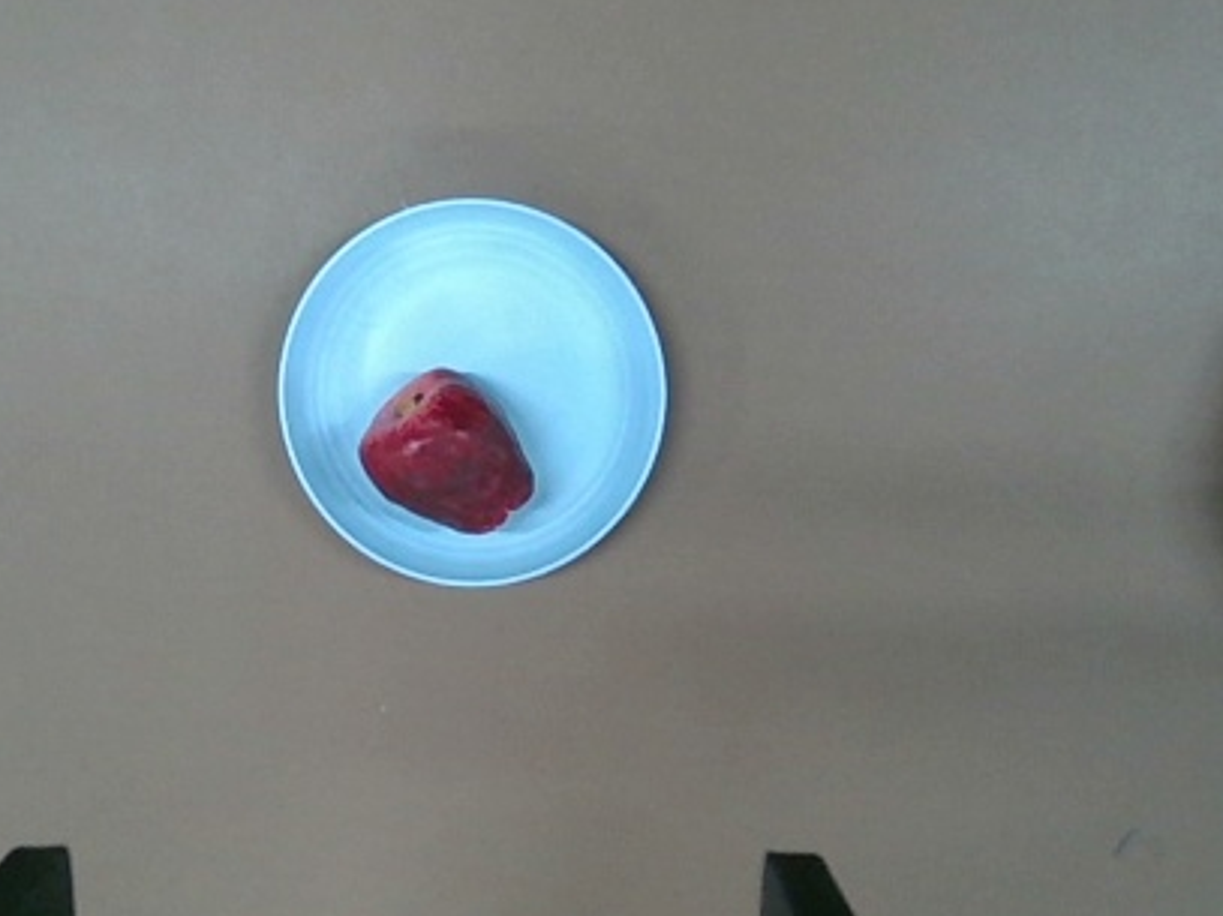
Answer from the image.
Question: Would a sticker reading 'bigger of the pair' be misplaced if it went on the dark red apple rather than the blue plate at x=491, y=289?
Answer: yes

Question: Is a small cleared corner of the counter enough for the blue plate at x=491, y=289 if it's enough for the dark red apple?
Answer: no

